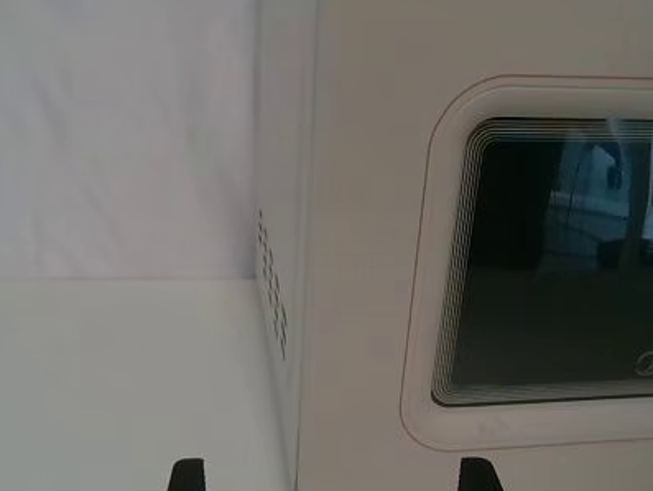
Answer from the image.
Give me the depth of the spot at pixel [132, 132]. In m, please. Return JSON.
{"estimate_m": 0.500}
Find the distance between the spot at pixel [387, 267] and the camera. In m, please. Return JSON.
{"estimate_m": 0.249}
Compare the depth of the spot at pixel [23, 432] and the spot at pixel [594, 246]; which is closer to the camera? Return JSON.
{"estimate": "spot at pixel [594, 246]"}
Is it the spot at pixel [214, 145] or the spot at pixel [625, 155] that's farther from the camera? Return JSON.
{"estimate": "spot at pixel [214, 145]"}
